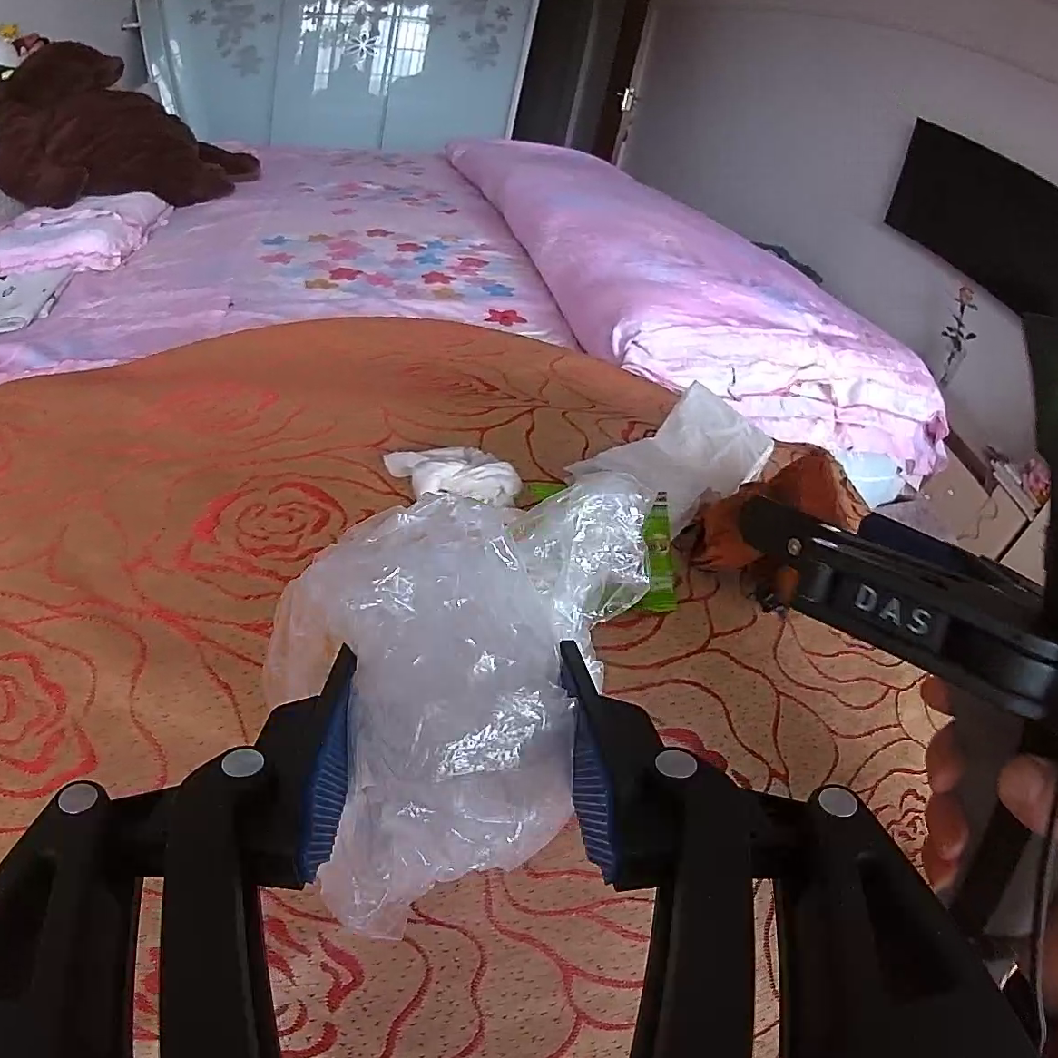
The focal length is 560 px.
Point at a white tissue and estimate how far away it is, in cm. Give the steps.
Pixel: (472, 473)
Opposite edges: (386, 466), (522, 481)
Span in the image = √((522 - 386)² + (481 - 466)²) = 137 px
Actual span ≈ 6.0 cm
Depth = focal length · actual span / span in the image = 560 · 6.0 / 137 = 24.5 cm
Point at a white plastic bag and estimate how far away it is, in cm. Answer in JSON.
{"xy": [452, 600], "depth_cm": 10.1}
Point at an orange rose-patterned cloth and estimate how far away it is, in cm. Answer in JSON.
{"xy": [58, 612], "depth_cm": 16.8}
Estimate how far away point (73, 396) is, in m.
0.255
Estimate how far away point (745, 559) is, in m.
0.218
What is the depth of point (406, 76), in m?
2.501
